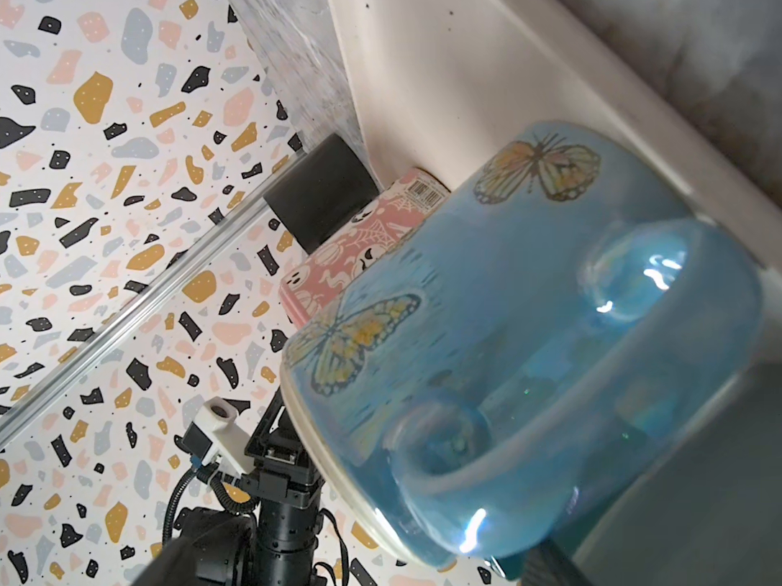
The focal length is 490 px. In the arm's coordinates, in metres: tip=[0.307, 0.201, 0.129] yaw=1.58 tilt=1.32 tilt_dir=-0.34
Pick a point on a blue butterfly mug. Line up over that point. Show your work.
Blue butterfly mug: at (515, 363)
Spot straight below the gripper: (769, 226)
Error right in the picture ≈ -0.004 m
Error up in the picture ≈ -0.015 m
Picture right, in the arm's axes = (cos(yaw), sin(yaw)) = (cos(1.58), sin(1.58)) = (-0.009, 1.000)
Picture up, in the arm's axes = (-sin(yaw), cos(yaw)) = (-1.000, -0.009)
Move = error right × picture right + error up × picture up = -0.004 × (-0.009, 1.000) + (-0.015) × (-1.000, -0.009) = (0.015, -0.004) m
Goal = tip + move = (0.307, 0.201) + (0.015, -0.004) = (0.322, 0.197) m
Distance to move = √(0.015² + (-0.004)²) = 0.016 m
Lined up before the move (within 0.02 m)? 0.016 < 0.02, so yes
